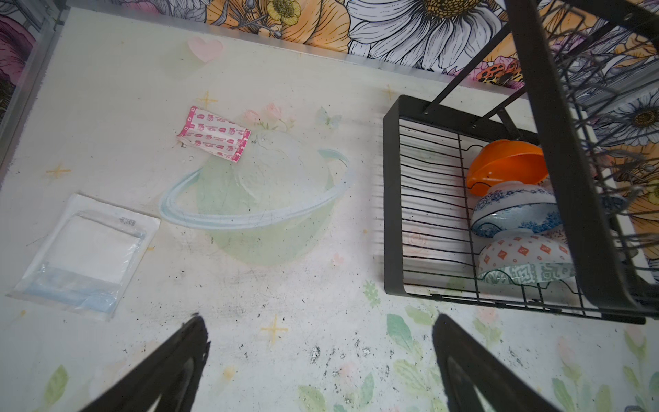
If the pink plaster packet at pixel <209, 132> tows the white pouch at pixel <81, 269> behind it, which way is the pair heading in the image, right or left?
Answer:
Right.
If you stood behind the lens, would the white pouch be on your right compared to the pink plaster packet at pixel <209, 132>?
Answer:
No.
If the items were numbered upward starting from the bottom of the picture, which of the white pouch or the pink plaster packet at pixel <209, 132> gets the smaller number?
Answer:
The white pouch.
